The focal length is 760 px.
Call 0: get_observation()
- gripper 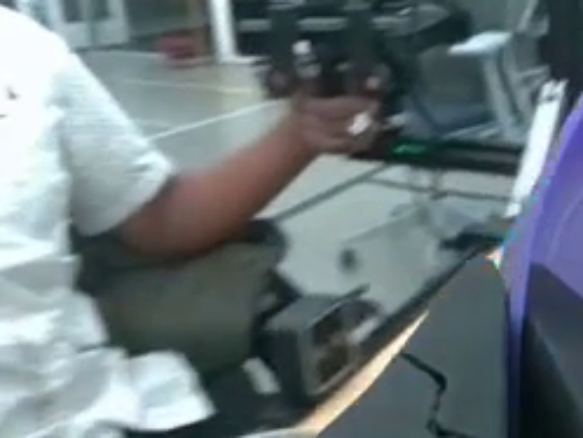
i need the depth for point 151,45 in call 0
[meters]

Around 5.178 m.

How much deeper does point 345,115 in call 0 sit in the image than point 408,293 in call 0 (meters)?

Around 0.178 m.

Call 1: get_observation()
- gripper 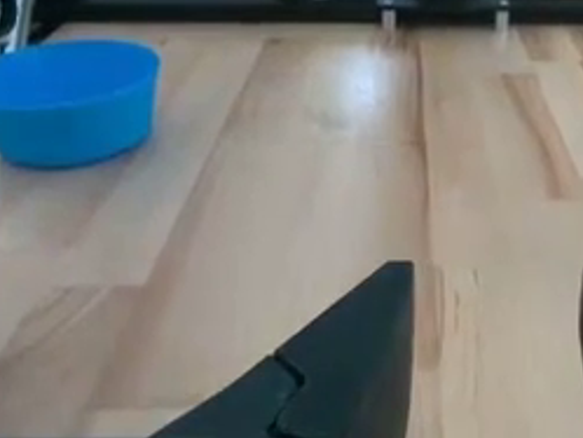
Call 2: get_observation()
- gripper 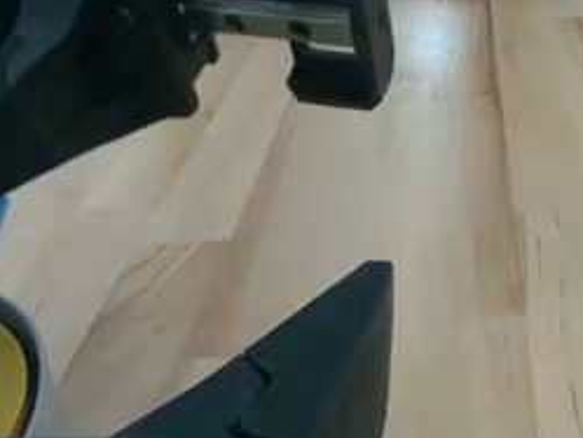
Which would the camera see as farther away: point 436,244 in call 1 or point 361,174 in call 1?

Point 361,174 in call 1.

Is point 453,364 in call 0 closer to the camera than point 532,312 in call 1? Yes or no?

Yes.

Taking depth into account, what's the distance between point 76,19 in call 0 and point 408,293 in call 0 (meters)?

Around 5.057 m.

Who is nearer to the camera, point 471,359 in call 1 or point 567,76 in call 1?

Point 471,359 in call 1.

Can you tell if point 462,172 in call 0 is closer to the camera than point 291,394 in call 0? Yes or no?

No.

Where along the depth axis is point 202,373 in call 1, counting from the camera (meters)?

Around 0.333 m.

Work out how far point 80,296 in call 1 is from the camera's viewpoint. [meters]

Around 0.387 m.

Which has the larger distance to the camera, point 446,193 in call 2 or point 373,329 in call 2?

Point 446,193 in call 2.

